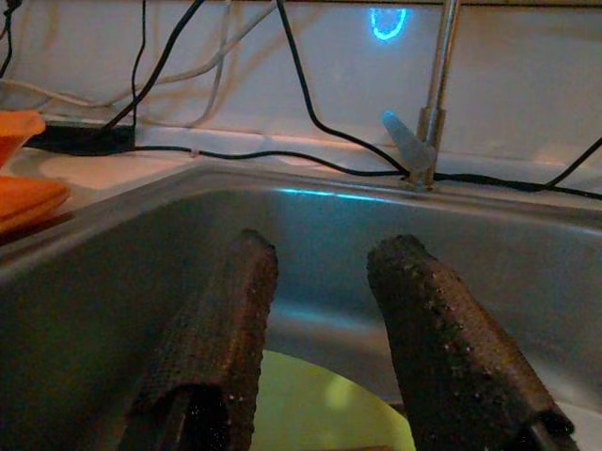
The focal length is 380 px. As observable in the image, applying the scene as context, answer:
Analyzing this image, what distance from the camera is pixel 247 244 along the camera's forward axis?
91 millimetres

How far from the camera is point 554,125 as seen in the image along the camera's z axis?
1.435 ft

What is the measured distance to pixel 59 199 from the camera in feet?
0.91

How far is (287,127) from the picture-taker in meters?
0.51

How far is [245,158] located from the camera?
0.52 m

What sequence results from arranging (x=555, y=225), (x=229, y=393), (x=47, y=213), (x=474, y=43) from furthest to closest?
(x=474, y=43) > (x=555, y=225) > (x=47, y=213) > (x=229, y=393)

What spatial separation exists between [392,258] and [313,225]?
343 mm

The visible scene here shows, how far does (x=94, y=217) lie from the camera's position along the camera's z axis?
298 mm

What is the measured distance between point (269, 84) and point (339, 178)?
155 millimetres

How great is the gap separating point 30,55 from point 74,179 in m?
0.30

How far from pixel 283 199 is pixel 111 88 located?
322 mm

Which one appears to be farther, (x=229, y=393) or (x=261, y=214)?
(x=261, y=214)

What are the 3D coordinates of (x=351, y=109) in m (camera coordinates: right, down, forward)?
(0.063, -0.142, 0.473)

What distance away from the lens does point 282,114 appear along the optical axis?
1.648ft

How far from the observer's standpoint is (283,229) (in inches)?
17.14

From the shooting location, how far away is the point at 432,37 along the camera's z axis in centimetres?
42.2

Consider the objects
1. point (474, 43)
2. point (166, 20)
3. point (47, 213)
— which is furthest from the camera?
point (166, 20)

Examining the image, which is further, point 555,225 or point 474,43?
point 474,43

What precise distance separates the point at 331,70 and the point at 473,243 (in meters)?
0.26

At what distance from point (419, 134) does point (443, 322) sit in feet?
1.31

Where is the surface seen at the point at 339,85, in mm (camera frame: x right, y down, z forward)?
(47, -170, 467)

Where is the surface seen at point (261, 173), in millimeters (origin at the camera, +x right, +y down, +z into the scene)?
(-49, -59, 454)

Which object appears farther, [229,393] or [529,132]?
[529,132]
